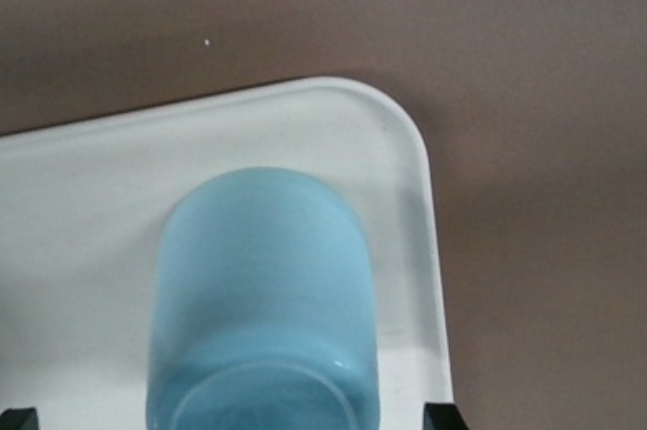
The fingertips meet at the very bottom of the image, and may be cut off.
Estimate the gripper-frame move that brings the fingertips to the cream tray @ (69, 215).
You'd move 0.061 m left, 0.042 m up and 0.064 m forward.
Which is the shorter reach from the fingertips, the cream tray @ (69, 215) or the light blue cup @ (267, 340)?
The light blue cup, it's closer.
